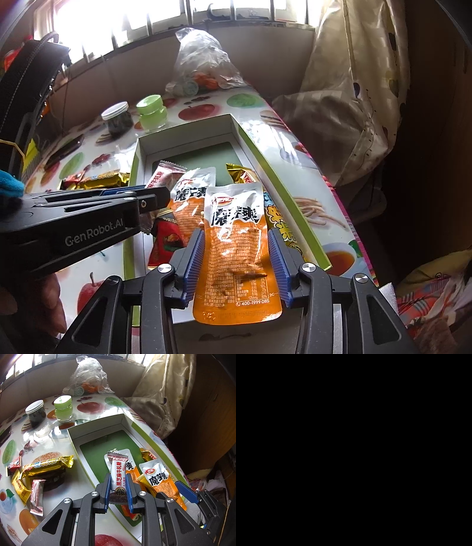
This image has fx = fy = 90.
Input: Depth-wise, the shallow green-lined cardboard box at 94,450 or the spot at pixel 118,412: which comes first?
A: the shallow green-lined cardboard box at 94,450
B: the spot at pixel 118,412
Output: A: the shallow green-lined cardboard box at 94,450
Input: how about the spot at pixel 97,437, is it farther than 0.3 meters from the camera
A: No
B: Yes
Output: A: No
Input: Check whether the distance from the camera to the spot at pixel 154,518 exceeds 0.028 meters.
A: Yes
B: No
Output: A: Yes
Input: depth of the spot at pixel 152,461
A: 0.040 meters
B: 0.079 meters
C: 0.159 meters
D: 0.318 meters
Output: C: 0.159 meters
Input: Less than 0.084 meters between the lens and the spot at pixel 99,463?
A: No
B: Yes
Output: A: No
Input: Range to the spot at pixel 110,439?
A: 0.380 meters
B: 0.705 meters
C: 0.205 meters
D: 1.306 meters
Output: C: 0.205 meters
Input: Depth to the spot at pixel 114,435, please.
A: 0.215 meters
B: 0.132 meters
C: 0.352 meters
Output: A: 0.215 meters
